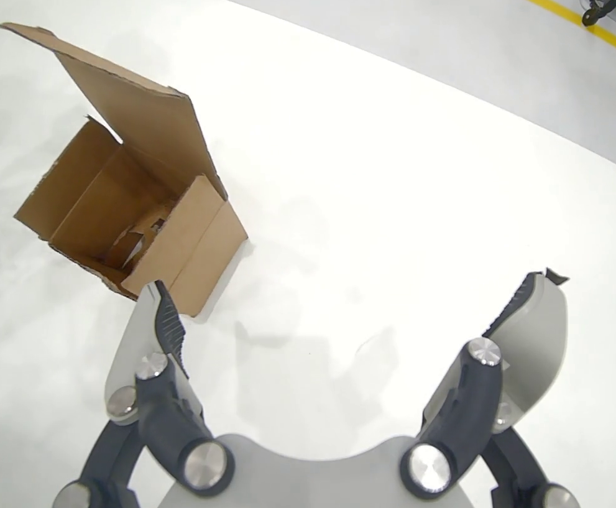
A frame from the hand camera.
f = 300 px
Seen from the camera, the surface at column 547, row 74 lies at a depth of 1144 mm.
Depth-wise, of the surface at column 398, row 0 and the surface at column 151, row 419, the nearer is the surface at column 151, row 419.
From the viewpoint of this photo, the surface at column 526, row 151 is 308 mm away.
